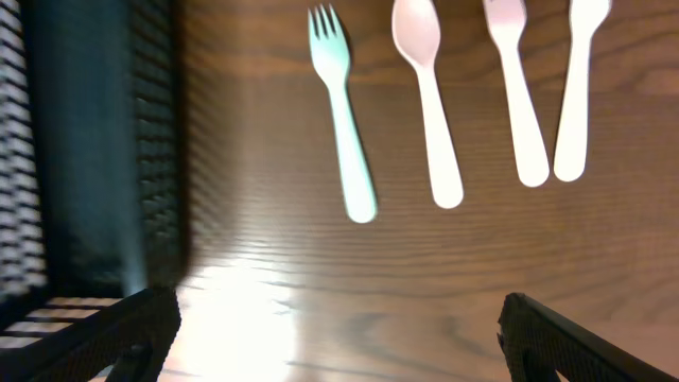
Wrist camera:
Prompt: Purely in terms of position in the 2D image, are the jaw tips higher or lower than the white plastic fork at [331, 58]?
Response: lower

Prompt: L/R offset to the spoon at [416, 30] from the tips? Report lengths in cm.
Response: 5.8 centimeters right

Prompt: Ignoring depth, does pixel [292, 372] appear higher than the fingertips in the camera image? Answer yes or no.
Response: no

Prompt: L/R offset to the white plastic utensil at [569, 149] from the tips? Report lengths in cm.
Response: 17.5 centimeters right

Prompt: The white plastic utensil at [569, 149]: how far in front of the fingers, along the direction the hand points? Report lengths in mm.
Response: roughly 177 millimeters

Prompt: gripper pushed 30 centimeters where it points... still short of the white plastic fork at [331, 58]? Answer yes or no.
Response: no

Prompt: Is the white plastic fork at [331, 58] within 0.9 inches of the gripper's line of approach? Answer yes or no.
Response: no

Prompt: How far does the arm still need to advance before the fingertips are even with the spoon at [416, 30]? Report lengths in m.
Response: roughly 0.207 meters

